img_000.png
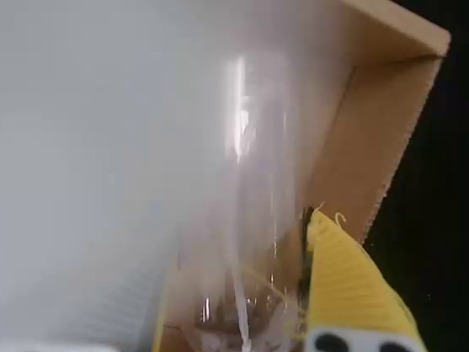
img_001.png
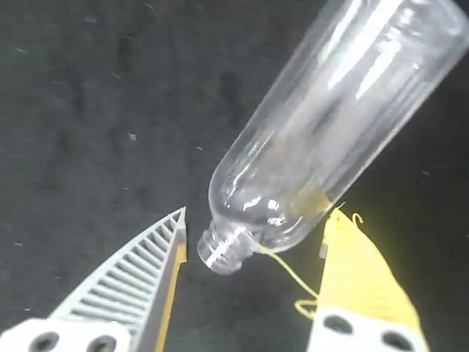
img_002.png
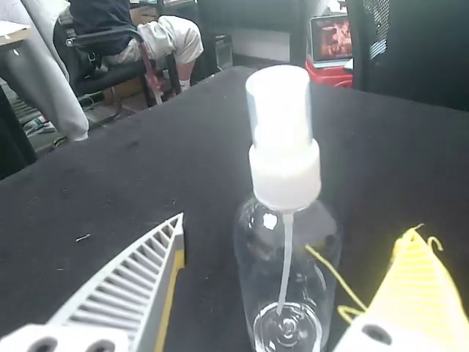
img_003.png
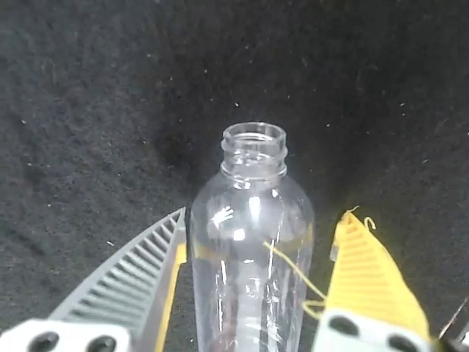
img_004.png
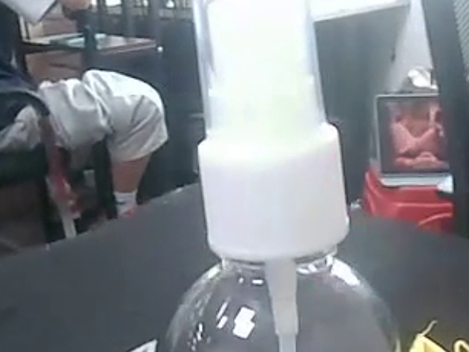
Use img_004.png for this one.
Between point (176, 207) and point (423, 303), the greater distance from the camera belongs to point (176, 207).
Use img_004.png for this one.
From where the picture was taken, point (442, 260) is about 17.1 inches away.
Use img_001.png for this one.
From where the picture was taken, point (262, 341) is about 6.4 inches away.
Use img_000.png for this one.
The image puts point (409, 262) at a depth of 7.7 inches.
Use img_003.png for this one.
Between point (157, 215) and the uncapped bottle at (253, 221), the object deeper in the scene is point (157, 215).
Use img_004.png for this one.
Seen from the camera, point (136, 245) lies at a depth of 18.4 inches.
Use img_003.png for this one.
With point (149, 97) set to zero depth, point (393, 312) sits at -1.3 inches.
